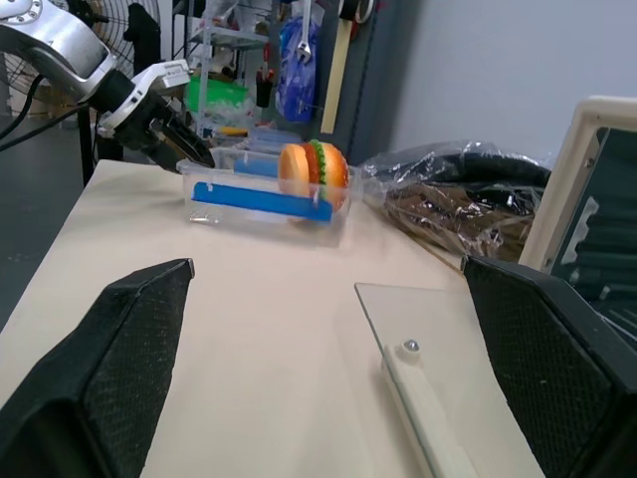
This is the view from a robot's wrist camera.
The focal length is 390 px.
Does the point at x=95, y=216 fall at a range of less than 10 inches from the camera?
no

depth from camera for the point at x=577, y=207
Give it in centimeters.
28.9 centimeters

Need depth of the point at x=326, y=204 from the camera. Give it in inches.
16.1 inches

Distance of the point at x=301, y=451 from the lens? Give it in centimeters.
19.4 centimeters

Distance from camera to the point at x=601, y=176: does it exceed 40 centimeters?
no

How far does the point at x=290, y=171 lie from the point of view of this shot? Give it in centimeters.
44.4 centimeters

